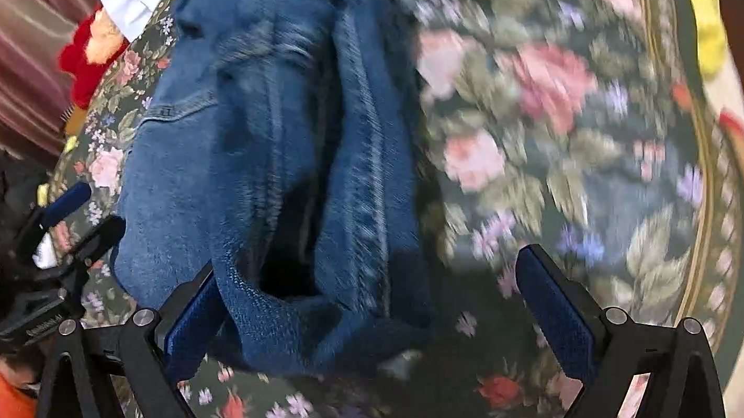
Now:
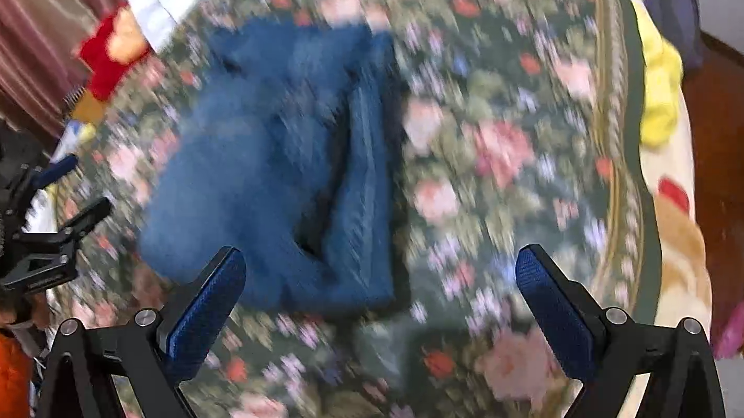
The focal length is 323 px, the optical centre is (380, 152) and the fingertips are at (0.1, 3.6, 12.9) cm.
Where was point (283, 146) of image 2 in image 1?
[245, 113]
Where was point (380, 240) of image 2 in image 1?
[401, 233]
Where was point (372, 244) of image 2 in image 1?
[387, 244]
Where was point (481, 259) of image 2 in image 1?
[546, 236]
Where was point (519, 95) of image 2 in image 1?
[561, 10]
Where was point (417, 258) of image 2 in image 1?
[458, 248]
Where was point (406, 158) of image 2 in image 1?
[425, 106]
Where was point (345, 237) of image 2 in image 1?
[347, 241]
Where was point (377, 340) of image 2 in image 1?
[413, 372]
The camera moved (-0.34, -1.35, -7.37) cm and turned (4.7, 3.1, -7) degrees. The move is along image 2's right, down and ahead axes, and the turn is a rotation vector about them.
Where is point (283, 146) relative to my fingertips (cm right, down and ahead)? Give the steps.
In image 1: (245, 113)
Lens distortion: small
Without the rotation = (245, 113) rotated by (-4.7, -3.1, 7) degrees = (230, 122)
Shift in x = 230 - 283 = -53 px
Pixels from centre = 230 - 380 = -150 px
Depth = (focal length * move right - pixels from centre * move ahead) / shift = (323 * (-0.34) - (-150) * (-7.37)) / (-53) = (-109.82 - 1105.5) / (-53) = -1215.32 / (-53) = 22.9 cm
Right of the camera ~ -7.1 cm
Down from the camera ~ -0.4 cm
From the fingertips = (right, down, depth) - fingertips = (-7.1, -0.4, 22.9) - (0.1, 3.6, 12.9) = (-7.2, -4.0, 10.0) cm
Would closing now pinch that exact spot? no
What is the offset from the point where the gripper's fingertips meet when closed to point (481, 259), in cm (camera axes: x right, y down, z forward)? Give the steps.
In image 1: (546, 236)
Lens distortion: too large to triangulate
Depth by eye ~ 21.3 cm
Right of the camera ~ 7.2 cm
Down from the camera ~ 7.7 cm
From the fingertips = (right, down, depth) - fingertips = (7.2, 7.7, 21.3) - (0.1, 3.6, 12.9) = (7.1, 4.1, 8.4) cm
Would closing now pinch that exact spot? no
